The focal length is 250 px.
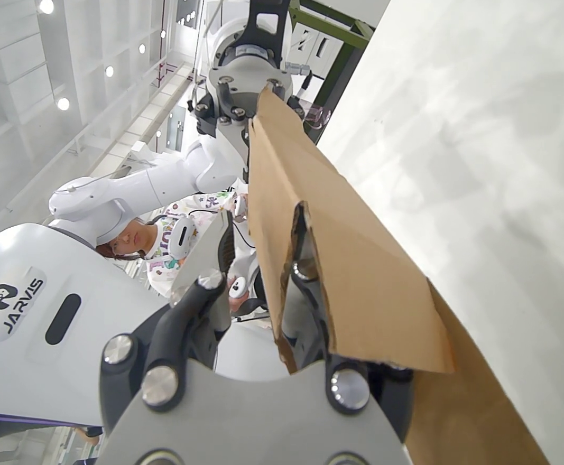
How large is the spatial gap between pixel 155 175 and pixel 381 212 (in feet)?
1.394

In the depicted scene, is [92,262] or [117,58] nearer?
[92,262]

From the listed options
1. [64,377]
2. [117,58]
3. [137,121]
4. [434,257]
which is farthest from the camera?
[137,121]

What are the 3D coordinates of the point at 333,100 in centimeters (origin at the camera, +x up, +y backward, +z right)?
(56.6, -102.2, 22.3)

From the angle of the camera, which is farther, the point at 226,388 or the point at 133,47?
the point at 133,47

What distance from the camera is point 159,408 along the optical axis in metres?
0.055

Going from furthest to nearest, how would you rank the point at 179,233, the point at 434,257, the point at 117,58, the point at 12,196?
the point at 117,58, the point at 12,196, the point at 179,233, the point at 434,257

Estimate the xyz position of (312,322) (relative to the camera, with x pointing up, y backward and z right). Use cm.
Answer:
(-2.7, -8.2, 1.0)

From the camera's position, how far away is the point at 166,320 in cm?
7.3

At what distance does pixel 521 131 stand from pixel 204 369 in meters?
0.279

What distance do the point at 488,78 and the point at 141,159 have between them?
19.353ft

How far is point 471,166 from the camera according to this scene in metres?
0.236

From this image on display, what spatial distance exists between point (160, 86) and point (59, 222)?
21.738 feet

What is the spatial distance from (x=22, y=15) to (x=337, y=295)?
206.49 inches

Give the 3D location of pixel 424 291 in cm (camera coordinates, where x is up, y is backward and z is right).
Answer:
(-2.1, -9.4, 5.2)

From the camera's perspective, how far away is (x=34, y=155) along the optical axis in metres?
3.631

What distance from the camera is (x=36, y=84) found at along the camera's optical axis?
3.271m

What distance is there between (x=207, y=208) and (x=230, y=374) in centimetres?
65.8

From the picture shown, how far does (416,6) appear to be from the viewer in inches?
12.98

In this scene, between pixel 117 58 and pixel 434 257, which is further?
pixel 117 58

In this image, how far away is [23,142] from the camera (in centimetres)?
338.3

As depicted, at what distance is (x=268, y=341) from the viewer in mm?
558

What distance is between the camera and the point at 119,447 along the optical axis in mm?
50
